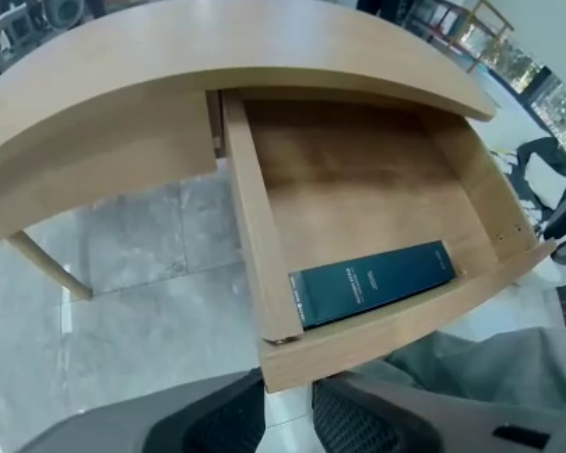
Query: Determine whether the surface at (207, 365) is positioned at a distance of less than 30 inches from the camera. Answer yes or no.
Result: yes
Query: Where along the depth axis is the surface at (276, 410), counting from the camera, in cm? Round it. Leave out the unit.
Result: 35
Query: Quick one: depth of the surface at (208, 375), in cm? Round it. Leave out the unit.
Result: 38
